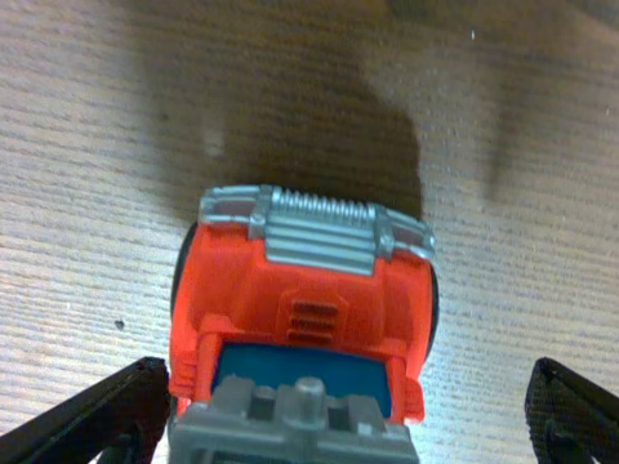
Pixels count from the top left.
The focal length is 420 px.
Please tell me the depth of the point at (279, 132) as seen from the camera.
A) 173 millimeters
B) 111 millimeters

B

Please tell me the depth of the point at (218, 251) as seen from the camera.
A) 136 millimeters
B) 92 millimeters
C) 62 millimeters
D) 42 millimeters

B

Please tell me the depth of the point at (410, 344) as seen from the camera.
A) 55 millimeters
B) 258 millimeters
C) 92 millimeters
D) 154 millimeters

C

Please tell me the depth of the point at (357, 293) as seen from the camera.
A) 89 millimeters
B) 173 millimeters

A

Please tell me the depth of the point at (468, 271) as seen from the camera.
A) 59 millimeters
B) 126 millimeters

B

Please tell me the depth of the point at (65, 184) as seen from the camera.
A) 62 millimeters
B) 32 millimeters
C) 235 millimeters
D) 121 millimeters

D

